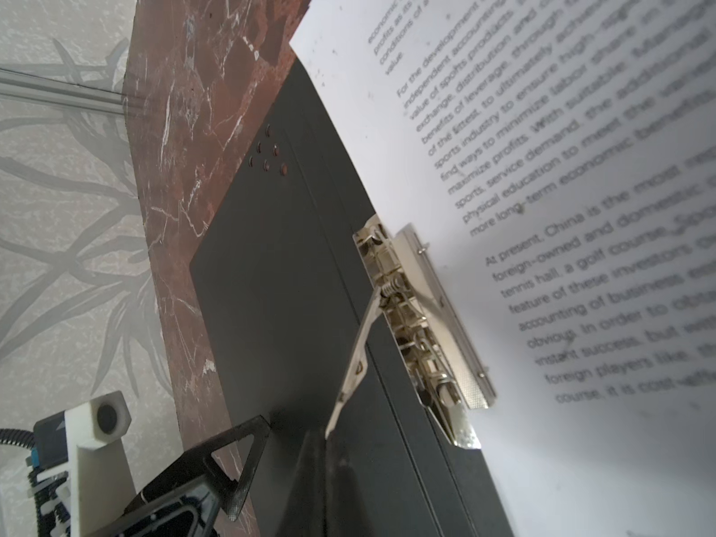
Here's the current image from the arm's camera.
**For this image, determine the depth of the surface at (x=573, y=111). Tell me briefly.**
Close to 9.2 cm.

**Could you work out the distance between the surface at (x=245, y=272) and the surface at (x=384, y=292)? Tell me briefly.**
14.6 cm or so.

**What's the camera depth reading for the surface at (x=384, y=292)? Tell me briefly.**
Roughly 14.5 cm.

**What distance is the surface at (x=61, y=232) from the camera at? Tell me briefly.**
Maybe 47.9 cm.

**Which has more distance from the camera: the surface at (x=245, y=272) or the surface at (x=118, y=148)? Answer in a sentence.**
I'd go with the surface at (x=118, y=148).

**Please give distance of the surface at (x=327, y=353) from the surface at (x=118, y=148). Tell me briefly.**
Best guess: 66.6 cm.

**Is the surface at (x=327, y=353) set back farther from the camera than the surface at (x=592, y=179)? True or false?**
True

